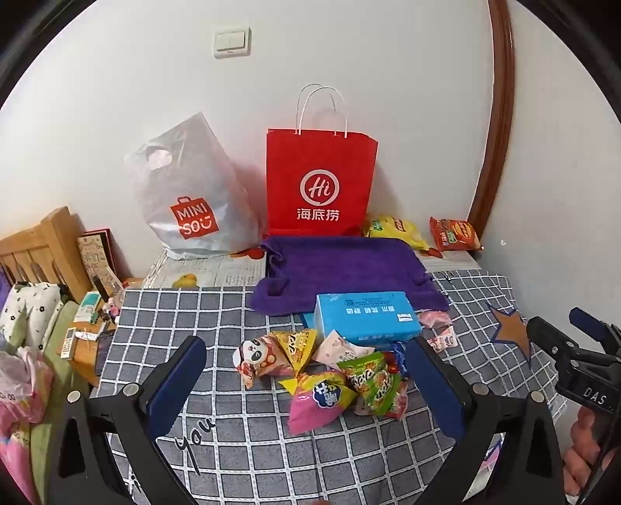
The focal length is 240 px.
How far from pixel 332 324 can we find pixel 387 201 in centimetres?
46.9

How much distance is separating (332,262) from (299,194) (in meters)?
0.167

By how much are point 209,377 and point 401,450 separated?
0.933 feet

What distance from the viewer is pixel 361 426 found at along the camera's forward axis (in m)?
0.251

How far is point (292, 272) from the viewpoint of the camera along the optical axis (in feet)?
1.627

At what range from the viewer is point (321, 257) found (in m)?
0.542

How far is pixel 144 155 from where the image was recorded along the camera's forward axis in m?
0.333

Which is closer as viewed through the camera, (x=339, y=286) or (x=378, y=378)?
(x=378, y=378)

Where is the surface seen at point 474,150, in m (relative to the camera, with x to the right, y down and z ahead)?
(0.537, -0.382, 0.551)

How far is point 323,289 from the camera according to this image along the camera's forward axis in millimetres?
458

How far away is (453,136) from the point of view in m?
0.528

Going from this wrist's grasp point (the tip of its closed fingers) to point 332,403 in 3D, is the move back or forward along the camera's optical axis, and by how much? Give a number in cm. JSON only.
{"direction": "forward", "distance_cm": 10.7}

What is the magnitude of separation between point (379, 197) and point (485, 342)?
472mm

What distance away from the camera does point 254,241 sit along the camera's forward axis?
559 millimetres

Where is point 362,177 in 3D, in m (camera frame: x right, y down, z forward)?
(0.120, -0.196, 0.473)

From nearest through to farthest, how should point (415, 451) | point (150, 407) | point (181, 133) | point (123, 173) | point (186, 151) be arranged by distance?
point (150, 407) → point (415, 451) → point (181, 133) → point (186, 151) → point (123, 173)

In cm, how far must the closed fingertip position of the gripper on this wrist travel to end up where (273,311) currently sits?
26.7

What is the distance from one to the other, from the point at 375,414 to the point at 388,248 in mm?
412

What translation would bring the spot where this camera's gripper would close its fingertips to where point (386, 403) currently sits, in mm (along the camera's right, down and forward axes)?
(102, 133, 126)

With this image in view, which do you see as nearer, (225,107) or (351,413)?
(351,413)

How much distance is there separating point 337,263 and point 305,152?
0.816 feet

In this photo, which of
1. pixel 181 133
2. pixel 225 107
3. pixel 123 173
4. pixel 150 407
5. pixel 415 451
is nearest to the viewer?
pixel 150 407

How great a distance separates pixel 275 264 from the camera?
49.2cm

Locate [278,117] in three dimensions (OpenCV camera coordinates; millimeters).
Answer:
(-66, -365, 487)

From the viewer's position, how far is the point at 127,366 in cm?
27.8

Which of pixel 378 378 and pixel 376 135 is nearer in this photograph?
pixel 378 378

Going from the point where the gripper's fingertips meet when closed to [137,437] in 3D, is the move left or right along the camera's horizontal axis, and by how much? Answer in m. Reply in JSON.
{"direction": "left", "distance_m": 0.046}
